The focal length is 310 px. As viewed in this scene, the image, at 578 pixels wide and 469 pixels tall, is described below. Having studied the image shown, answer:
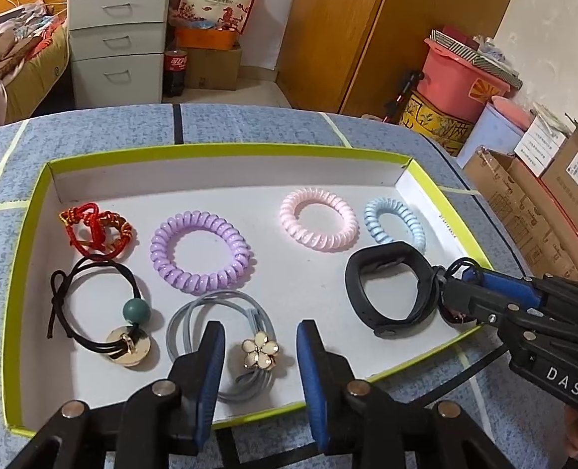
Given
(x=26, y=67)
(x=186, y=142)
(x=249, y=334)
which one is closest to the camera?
(x=249, y=334)

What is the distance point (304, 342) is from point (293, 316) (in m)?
0.047

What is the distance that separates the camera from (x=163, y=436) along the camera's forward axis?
0.057 m

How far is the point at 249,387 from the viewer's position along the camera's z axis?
12.4 centimetres

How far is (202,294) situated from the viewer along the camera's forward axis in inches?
5.81

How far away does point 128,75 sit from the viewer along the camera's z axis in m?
0.973

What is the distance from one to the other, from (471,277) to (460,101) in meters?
0.917

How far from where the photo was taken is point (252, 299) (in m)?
0.153

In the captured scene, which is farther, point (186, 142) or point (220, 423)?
point (186, 142)

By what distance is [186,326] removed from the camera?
0.132 m

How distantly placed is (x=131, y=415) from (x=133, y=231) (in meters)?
0.123

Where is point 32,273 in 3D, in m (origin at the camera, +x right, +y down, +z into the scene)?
(-0.121, 0.017, 0.107)

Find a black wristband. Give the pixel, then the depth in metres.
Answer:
(388, 289), 0.183 metres

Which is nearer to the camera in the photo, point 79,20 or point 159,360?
point 159,360

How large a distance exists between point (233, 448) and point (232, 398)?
0.076ft

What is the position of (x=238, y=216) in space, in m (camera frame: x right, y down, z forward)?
(-0.031, -0.011, 0.189)

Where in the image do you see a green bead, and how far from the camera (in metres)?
(136, 311), 0.121 metres

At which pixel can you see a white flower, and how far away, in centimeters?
(259, 351), 12.4 centimeters

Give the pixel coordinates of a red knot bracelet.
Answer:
(95, 229)

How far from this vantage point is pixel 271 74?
1.592m

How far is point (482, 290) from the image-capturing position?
143 millimetres
